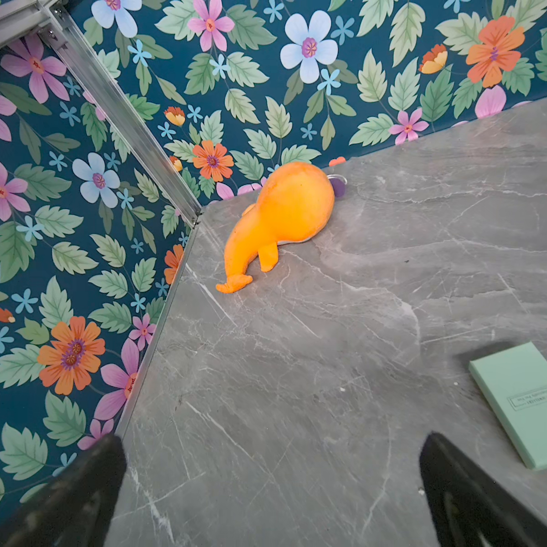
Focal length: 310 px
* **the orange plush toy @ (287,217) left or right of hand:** right
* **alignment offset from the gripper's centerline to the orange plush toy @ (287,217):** right by 1cm, down by 4cm
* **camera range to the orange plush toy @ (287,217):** 44cm
